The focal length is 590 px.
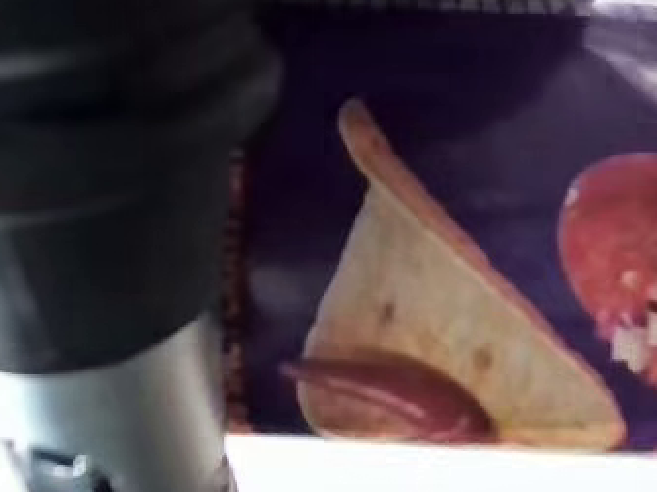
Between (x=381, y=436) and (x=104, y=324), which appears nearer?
(x=104, y=324)

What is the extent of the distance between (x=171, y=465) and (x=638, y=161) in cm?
7.3

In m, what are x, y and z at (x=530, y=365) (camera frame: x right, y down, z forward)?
(0.030, 0.018, 0.090)

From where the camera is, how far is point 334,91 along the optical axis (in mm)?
80

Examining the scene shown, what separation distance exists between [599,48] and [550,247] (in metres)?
0.028

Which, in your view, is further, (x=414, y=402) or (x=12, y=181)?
(x=414, y=402)

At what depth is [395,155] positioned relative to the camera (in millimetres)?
82

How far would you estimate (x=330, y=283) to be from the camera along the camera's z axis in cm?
8.7

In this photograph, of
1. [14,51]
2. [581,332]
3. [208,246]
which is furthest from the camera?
[581,332]

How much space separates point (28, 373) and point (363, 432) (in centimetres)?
5.1

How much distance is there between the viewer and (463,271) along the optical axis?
8.6 cm

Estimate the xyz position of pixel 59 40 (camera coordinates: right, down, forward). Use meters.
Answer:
(-0.020, -0.015, 0.043)

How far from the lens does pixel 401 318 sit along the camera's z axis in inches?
3.48

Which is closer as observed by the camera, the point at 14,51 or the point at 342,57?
the point at 14,51

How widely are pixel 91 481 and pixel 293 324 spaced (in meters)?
0.033

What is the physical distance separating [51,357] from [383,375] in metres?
0.048

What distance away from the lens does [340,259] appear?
8.5cm

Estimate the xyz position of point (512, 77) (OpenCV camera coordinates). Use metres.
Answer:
(0.025, -0.023, 0.080)

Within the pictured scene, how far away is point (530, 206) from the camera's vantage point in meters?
0.083

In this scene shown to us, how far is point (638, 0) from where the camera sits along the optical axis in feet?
0.276

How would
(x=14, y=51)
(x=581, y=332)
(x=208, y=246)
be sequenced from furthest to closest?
1. (x=581, y=332)
2. (x=208, y=246)
3. (x=14, y=51)

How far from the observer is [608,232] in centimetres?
8.4
